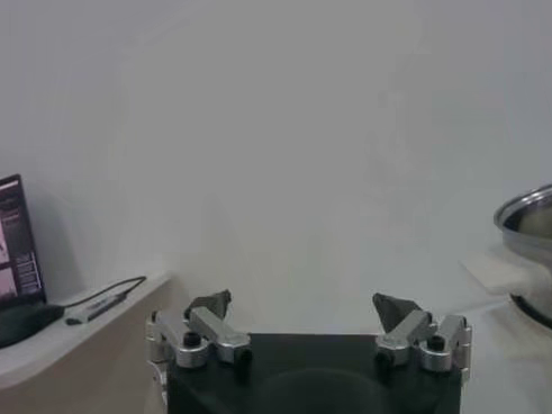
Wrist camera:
The estimated depth of point (x=148, y=18) from the camera is 692 mm.
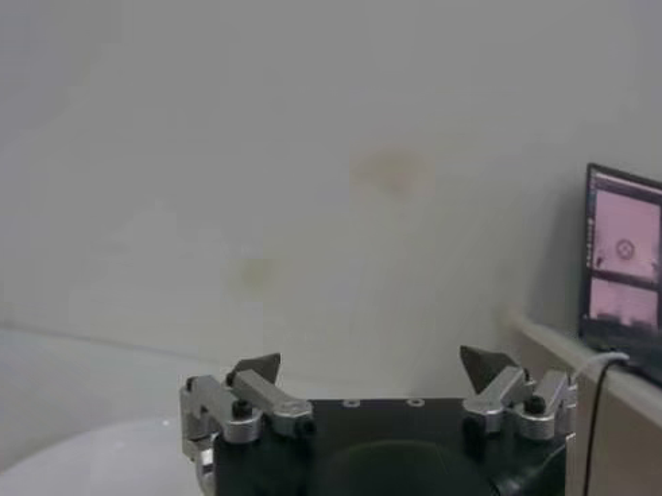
The estimated depth of point (x=255, y=295) from the camera is 631 mm.
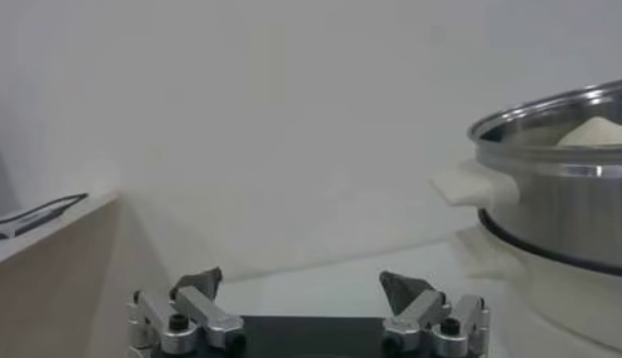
The estimated depth of point (x=282, y=84) from the camera is 652 mm.
